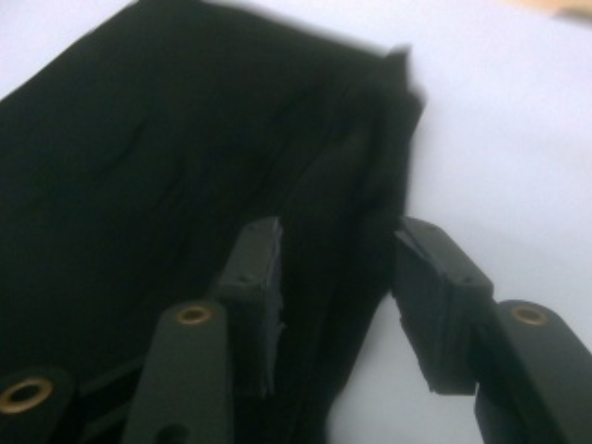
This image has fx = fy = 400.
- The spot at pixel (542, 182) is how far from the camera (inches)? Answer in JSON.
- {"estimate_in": 6.4}
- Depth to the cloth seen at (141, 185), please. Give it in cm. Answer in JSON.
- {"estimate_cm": 16.3}
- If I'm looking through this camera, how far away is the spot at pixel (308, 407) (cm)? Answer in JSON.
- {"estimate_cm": 10.9}
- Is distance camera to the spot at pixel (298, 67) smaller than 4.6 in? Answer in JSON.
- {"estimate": false}
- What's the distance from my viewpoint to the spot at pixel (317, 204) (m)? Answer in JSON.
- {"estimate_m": 0.138}
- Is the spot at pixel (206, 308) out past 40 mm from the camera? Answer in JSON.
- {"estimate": true}
